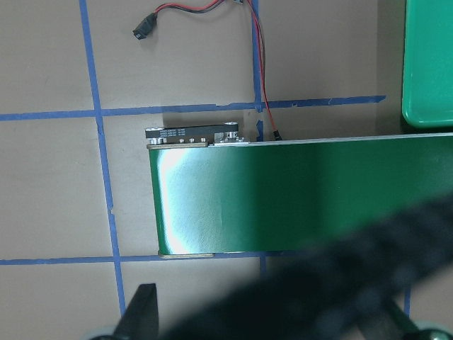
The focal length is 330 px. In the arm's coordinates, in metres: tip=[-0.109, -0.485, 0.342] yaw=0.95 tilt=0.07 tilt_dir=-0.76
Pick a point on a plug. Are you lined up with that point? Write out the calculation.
Plug: at (145, 27)
Spot straight below the gripper: (241, 177)
Error right in the image ≈ -0.125 m
Error up in the image ≈ 0.201 m
Image right, in the arm's axes = (cos(yaw), sin(yaw)) = (cos(0.95), sin(0.95)) = (0.582, 0.813)
Image up, in the arm's axes = (-sin(yaw), cos(yaw)) = (-0.813, 0.582)
Move = error right × image right + error up × image up = -0.125 × (0.582, 0.813) + 0.201 × (-0.813, 0.582) = (-0.236, 0.015) m
New position = tip + move = (-0.109, -0.485) + (-0.236, 0.015) = (-0.345, -0.470) m
Distance to move = √((-0.236)² + 0.015²) = 0.236 m
Lined up (within 0.02 m)? 0.236 ≥ 0.02, so no
